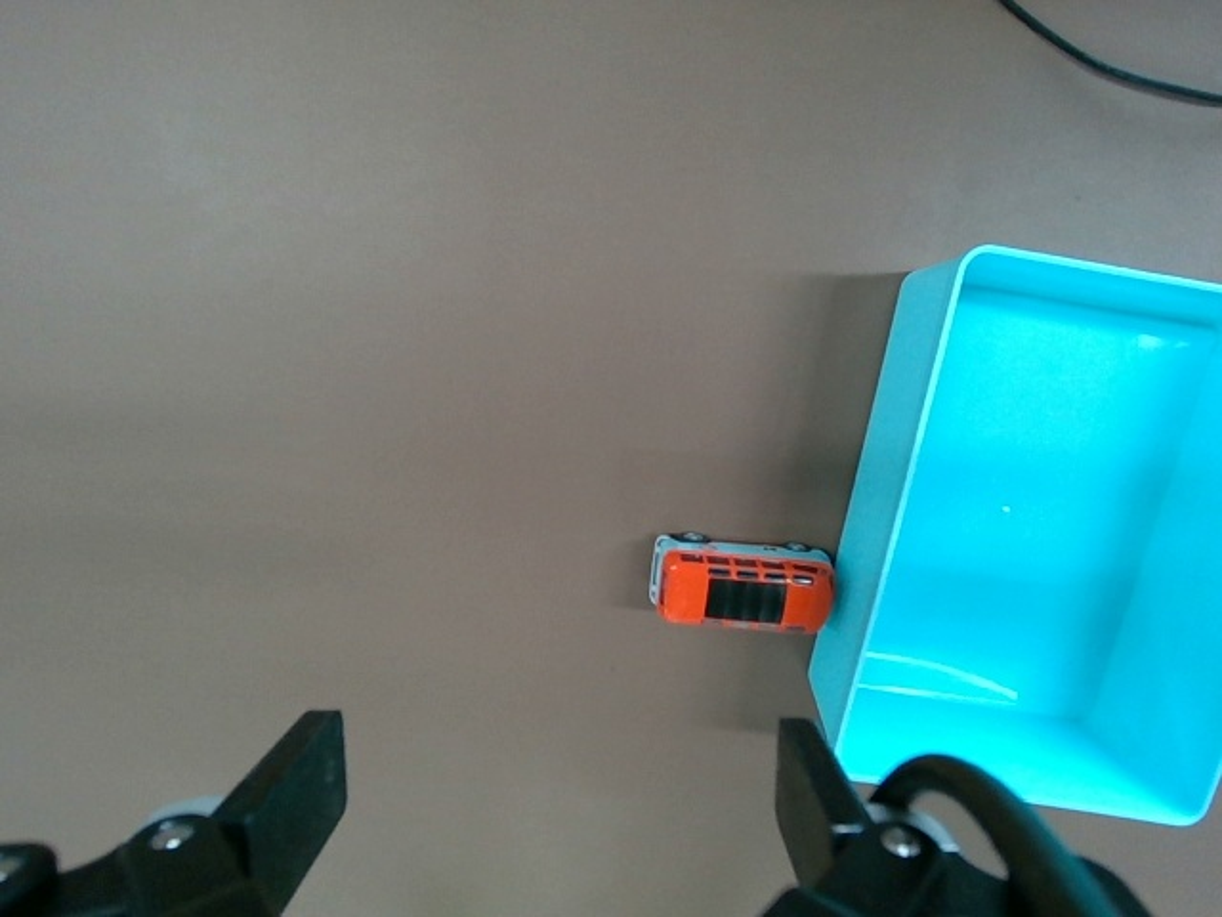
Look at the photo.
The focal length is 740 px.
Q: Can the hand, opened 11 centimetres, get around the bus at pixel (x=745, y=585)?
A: yes
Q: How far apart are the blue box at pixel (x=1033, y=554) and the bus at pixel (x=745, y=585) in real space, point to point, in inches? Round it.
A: 9 inches
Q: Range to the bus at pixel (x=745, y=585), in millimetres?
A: 473 millimetres
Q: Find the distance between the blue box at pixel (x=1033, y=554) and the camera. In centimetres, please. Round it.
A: 53 centimetres
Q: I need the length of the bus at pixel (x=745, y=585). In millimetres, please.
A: 120 millimetres
